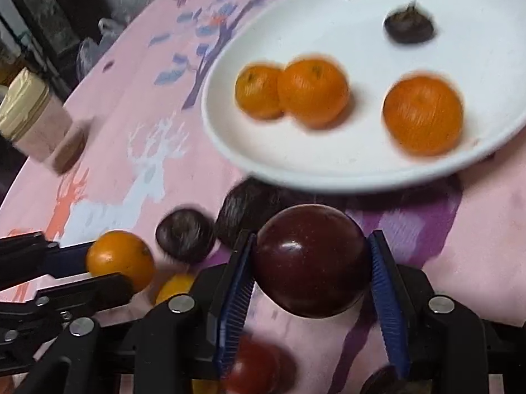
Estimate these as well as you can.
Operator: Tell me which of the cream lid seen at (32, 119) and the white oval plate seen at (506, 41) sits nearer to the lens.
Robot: the white oval plate
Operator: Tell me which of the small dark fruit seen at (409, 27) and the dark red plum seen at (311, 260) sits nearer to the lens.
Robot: the dark red plum
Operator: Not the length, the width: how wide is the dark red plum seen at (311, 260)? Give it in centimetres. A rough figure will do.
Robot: around 4 cm
